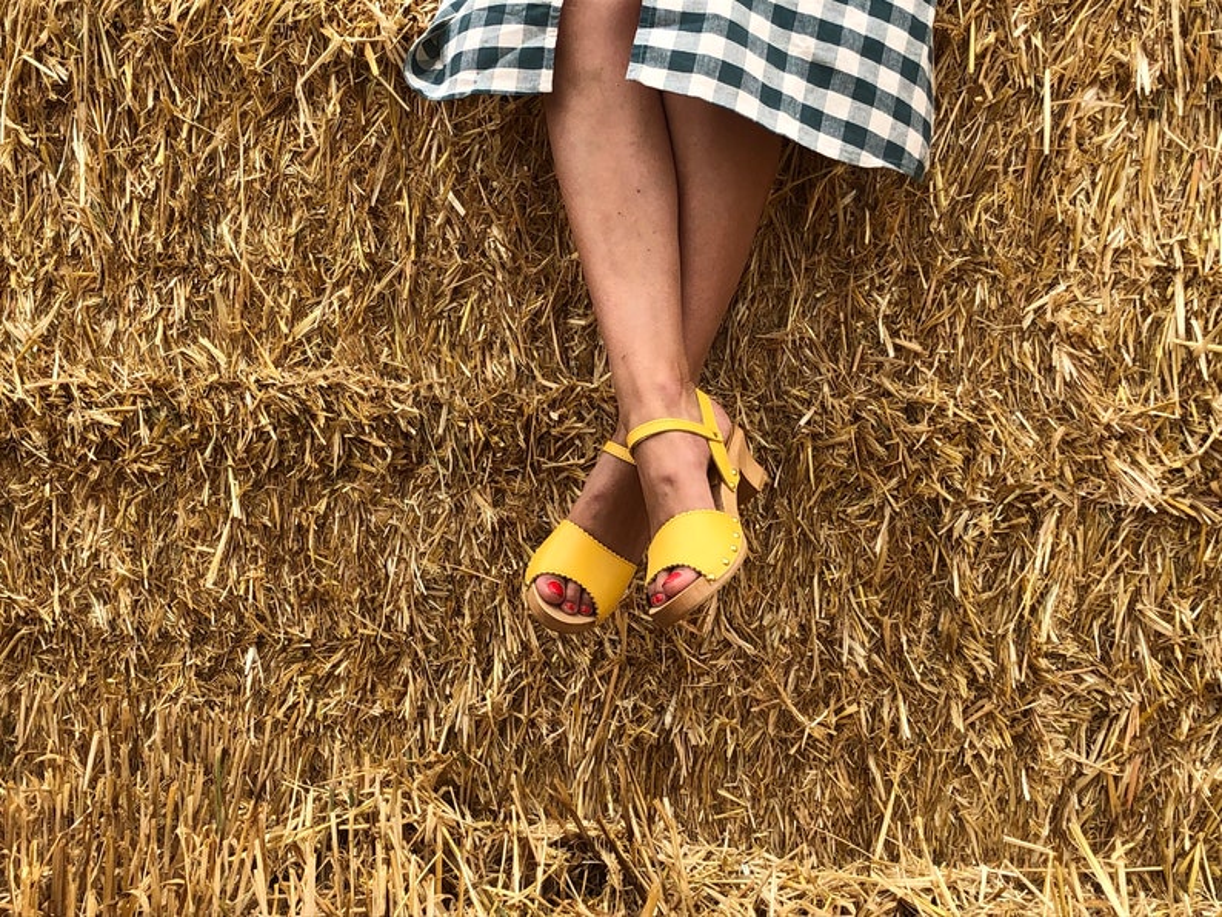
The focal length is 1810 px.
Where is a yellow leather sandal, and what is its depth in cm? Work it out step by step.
Location: (702, 528)
Edges: (681, 620), (708, 399)
Apparent size = √((708 − 681)² + (620 − 399)²) = 223 px
Actual size ≈ 19.5 cm
Depth = focal length × actual size ÷ apparent size = 1810 × 19.5 ÷ 223 = 158.3 cm
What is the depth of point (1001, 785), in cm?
174.6
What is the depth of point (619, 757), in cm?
180.0
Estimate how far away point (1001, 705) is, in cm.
173.6
